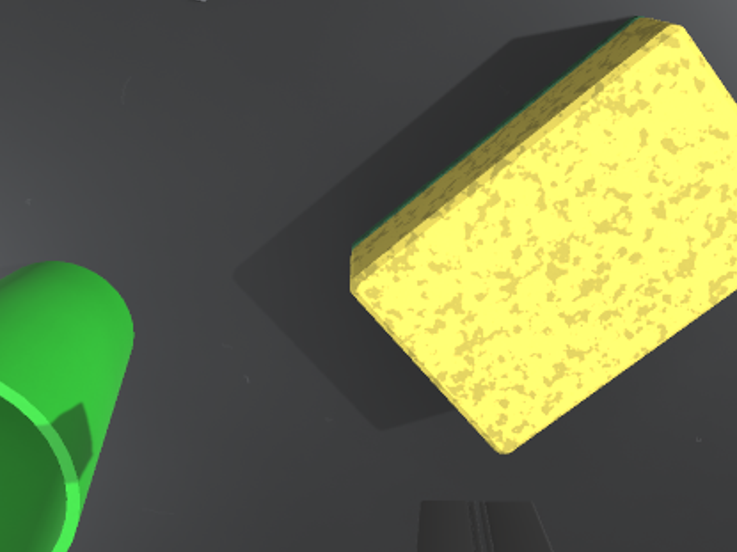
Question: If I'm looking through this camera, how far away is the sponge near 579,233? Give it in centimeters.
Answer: ~25.3 cm

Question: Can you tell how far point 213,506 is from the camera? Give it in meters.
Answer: ~0.326 m

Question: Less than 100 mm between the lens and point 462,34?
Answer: no

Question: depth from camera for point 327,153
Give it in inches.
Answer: ~11.2 in

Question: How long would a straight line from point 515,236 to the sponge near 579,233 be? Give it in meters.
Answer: ~0.018 m

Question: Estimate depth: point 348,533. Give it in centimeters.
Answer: ~33.0 cm

